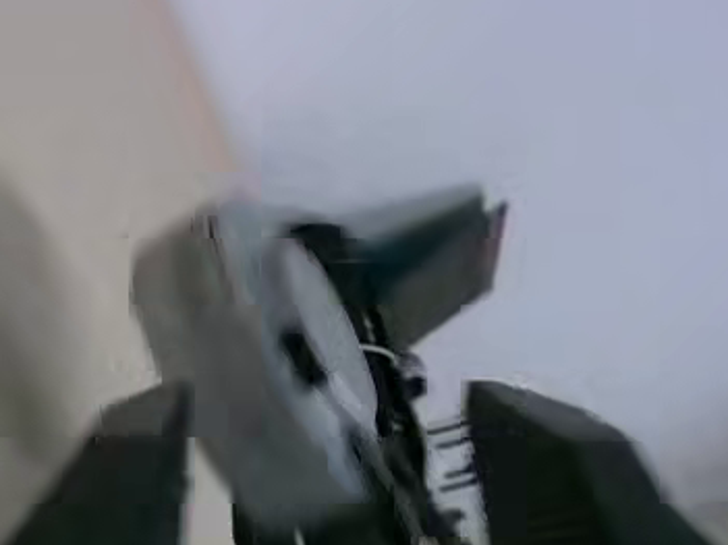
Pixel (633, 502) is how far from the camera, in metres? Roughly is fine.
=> 0.07 metres
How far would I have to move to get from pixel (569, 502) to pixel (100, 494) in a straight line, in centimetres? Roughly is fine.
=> 4 centimetres
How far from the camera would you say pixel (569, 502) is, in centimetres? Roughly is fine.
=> 8 centimetres
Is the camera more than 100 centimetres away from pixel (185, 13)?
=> no
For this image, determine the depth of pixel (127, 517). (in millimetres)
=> 68 millimetres
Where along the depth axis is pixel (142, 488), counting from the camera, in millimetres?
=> 70 millimetres
